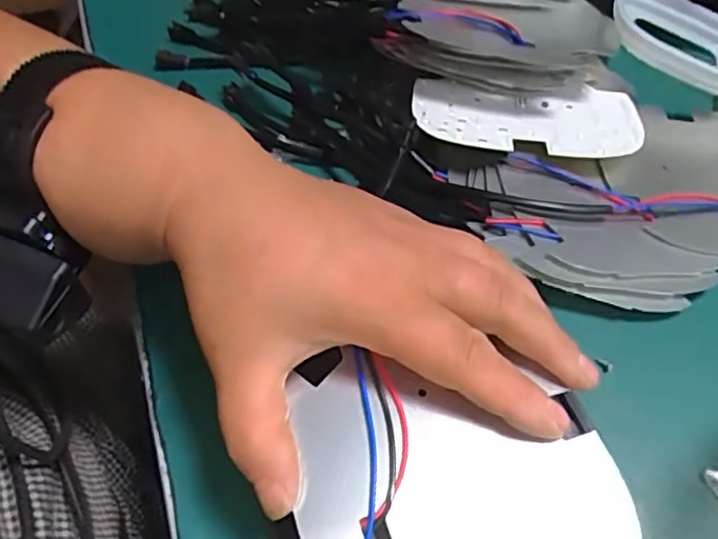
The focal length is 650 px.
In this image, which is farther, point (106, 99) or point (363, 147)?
point (363, 147)

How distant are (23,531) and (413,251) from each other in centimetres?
20.0

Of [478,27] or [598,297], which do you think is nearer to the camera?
[598,297]

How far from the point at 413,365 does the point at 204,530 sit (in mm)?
116

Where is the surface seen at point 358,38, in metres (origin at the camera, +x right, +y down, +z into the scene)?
(0.000, -0.143, 0.402)

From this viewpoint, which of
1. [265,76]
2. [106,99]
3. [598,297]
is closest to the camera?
[106,99]

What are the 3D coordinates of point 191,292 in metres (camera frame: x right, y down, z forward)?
(-0.061, 0.008, 0.238)

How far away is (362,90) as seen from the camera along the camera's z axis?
0.397 metres

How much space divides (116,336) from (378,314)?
1.265 feet

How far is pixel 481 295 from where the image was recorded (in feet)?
0.770

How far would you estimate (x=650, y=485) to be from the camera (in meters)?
0.277

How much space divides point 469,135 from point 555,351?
145 millimetres

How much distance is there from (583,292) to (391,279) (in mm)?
127

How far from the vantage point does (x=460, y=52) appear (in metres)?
0.367

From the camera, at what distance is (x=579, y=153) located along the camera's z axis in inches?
13.05

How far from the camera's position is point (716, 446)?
0.910 feet

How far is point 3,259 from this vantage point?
26.1 cm

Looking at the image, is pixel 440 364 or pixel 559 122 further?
pixel 559 122

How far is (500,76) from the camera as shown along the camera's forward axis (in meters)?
0.367

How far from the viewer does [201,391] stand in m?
0.296

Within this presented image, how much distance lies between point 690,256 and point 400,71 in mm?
194

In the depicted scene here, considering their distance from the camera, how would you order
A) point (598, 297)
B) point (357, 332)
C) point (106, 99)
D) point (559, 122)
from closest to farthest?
point (357, 332) → point (106, 99) → point (598, 297) → point (559, 122)

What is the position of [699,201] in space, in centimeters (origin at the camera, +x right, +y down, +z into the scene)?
(17.4, -3.5, 33.2)
